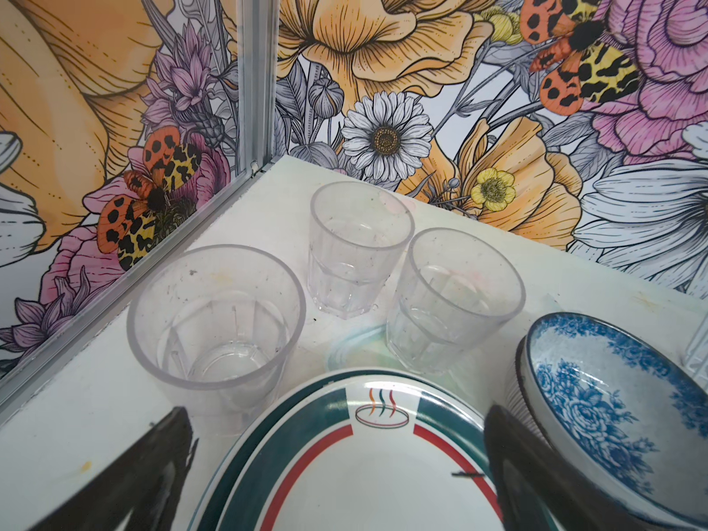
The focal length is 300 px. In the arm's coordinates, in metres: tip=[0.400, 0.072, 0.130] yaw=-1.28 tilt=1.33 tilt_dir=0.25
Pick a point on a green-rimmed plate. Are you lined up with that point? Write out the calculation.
Green-rimmed plate: pixel (363, 454)
Where the gripper would land, going straight down: (303, 504)
Offset right in the image ≈ 0.033 m
Offset up in the image ≈ 0.023 m
Image right, in the arm's axes = (cos(yaw), sin(yaw)) = (cos(-1.28), sin(-1.28)) = (0.287, -0.958)
Image up, in the arm's axes = (-sin(yaw), cos(yaw)) = (0.958, 0.287)
Move = offset right · image right + offset up · image up = 0.033 · (0.287, -0.958) + 0.023 · (0.958, 0.287) = (0.032, -0.025) m
Goal = tip + move = (0.400, 0.072) + (0.032, -0.025) = (0.432, 0.047) m
Distance to move = √(0.032² + (-0.025)²) = 0.041 m
Lined up (within 0.02 m)? 0.041 ≥ 0.02, so no
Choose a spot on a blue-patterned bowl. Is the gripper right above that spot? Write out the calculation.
Blue-patterned bowl: pixel (625, 415)
Where the gripper would land, going straight down: (303, 504)
Offset right in the image ≈ 0.224 m
Offset up in the image ≈ 0.051 m
Image right, in the arm's axes = (cos(yaw), sin(yaw)) = (cos(-1.28), sin(-1.28)) = (0.287, -0.958)
Image up, in the arm's axes = (-sin(yaw), cos(yaw)) = (0.958, 0.287)
Move = offset right · image right + offset up · image up = 0.224 · (0.287, -0.958) + 0.051 · (0.958, 0.287) = (0.113, -0.200) m
Goal = tip + move = (0.400, 0.072) + (0.113, -0.200) = (0.513, -0.128) m
Distance to move = √(0.113² + (-0.200)²) = 0.230 m
Lined up (within 0.02 m)? 0.230 ≥ 0.02, so no
